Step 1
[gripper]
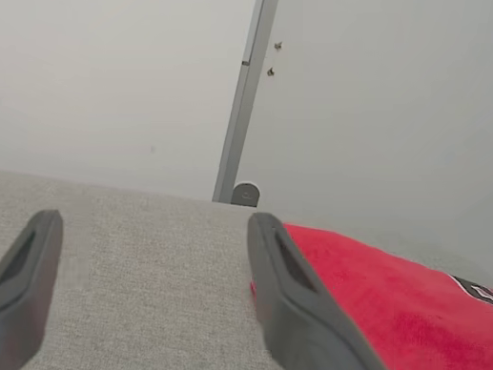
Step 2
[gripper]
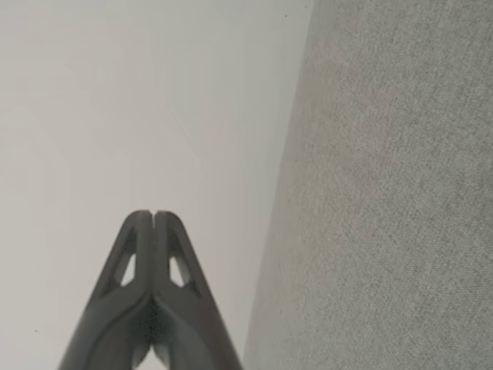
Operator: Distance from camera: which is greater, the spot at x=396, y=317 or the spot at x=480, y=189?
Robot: The spot at x=396, y=317
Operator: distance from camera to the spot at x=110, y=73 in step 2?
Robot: Around 55.8 cm
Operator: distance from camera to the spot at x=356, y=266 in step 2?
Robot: Around 27.5 cm
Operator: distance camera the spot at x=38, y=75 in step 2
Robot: Around 53.4 cm
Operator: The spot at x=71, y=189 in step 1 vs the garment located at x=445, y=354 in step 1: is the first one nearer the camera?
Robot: No
